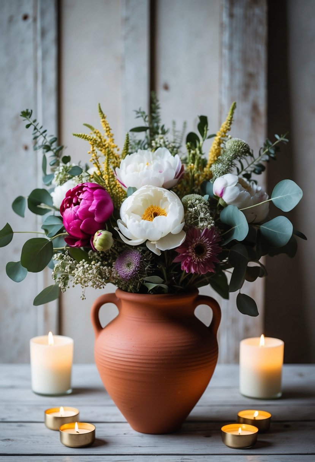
**Question:** need width of the white pillar candle located at x=261, y=367
Answer in m. Answer in JSON.
**Answer:** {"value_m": 0.081}

**Question:** Edge to edge, how wide is the white peony located at x=152, y=219 in m? Answer in JSON.
**Answer:** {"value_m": 0.109}

**Question:** Tell me the width of the terracotta vase in the real world. Answer in m. Answer in JSON.
**Answer:** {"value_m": 0.225}

**Question:** What's the real length of the gold tealight candle located at x=239, y=435, longest dimension in m? Answer in JSON.
**Answer:** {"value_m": 0.057}

**Question:** Sanity check: how long is the white pillar candle located at x=261, y=367 really in m? Answer in JSON.
**Answer:** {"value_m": 0.121}

**Question:** Can u tell how long the clay vase rim is
Answer in m. Answer in JSON.
**Answer:** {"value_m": 0.133}

**Question:** Of the white pillar candle located at x=261, y=367 and the terracotta vase, which sits deeper in the scene? Answer in JSON.
**Answer:** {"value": "white pillar candle"}

